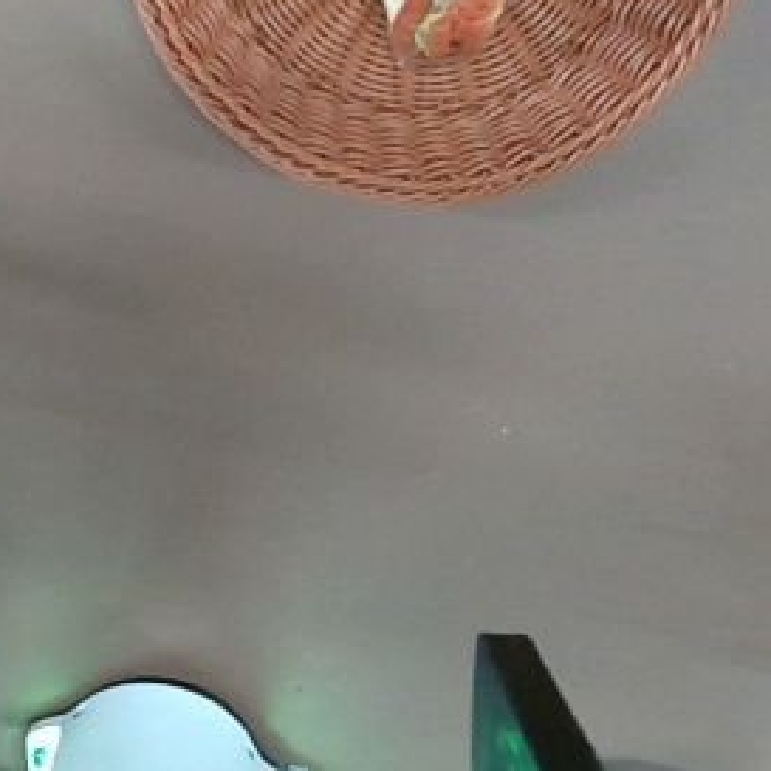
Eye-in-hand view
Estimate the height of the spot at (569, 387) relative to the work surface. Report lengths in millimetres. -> 0 millimetres.
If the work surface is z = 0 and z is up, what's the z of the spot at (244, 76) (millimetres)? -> 32 millimetres.
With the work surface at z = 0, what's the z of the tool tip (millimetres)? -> 461 millimetres.
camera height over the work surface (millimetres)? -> 590 millimetres.
